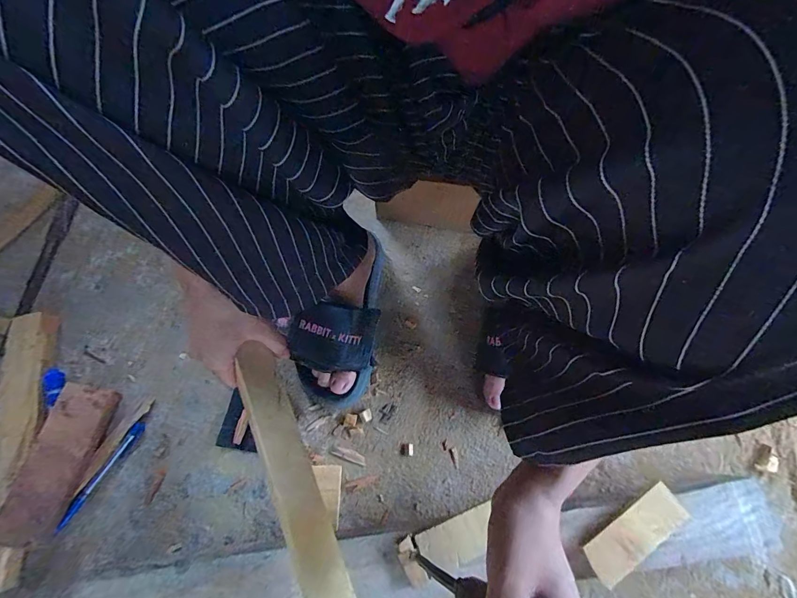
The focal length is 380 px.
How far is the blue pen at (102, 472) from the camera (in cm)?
46.8
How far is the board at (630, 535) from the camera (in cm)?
38.9
